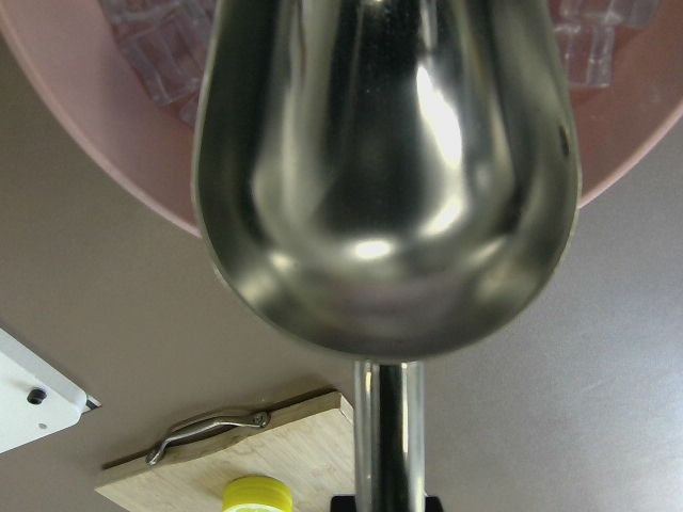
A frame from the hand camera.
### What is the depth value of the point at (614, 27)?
The point at (614, 27) sits about 15.6cm away.

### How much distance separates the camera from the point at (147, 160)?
Roughly 16.8cm.

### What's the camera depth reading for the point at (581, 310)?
It's about 32.9cm away.

